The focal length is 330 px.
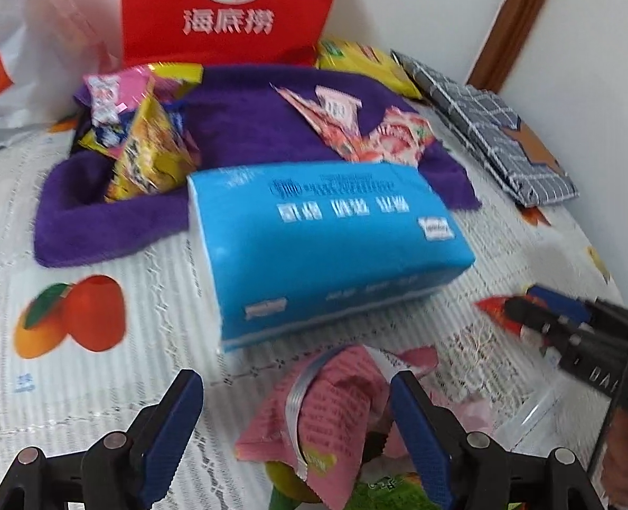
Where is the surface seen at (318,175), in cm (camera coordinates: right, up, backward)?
(0.3, 4.5, -17.8)

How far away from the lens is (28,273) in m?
0.156

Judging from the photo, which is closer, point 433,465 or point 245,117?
point 433,465

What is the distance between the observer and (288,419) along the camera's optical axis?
117mm

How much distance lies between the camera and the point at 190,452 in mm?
129

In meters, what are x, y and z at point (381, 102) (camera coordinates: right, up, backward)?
(0.081, 0.185, -0.355)

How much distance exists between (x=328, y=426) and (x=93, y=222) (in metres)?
0.165

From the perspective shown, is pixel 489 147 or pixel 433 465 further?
pixel 489 147

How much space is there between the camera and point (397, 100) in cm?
36.7

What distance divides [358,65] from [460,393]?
40.8 cm

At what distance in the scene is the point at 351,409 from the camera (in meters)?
0.115

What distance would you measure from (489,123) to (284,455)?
1.875 feet

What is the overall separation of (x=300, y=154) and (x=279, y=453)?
0.235 meters

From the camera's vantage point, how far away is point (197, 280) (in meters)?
0.185

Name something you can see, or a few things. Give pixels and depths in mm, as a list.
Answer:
- pink packet (329, 416): 109 mm
- purple towel (250, 136): 281 mm
- blue tissue pack (329, 236): 155 mm

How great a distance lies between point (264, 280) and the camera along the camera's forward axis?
13.5cm

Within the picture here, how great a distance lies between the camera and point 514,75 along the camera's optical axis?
1.756ft

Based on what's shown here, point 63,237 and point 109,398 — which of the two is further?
point 63,237
